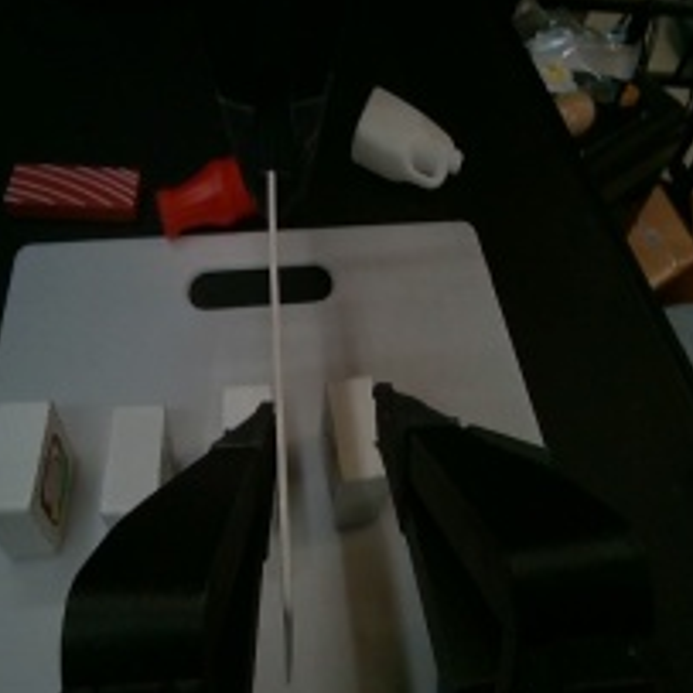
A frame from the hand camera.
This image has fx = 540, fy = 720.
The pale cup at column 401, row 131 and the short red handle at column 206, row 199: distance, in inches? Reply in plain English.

I get 5.5 inches.

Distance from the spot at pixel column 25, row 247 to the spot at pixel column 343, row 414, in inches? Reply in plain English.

8.8 inches or so.

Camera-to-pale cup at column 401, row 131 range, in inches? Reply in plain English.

Looks like 14.6 inches.

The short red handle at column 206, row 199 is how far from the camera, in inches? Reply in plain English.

The depth is 12.8 inches.

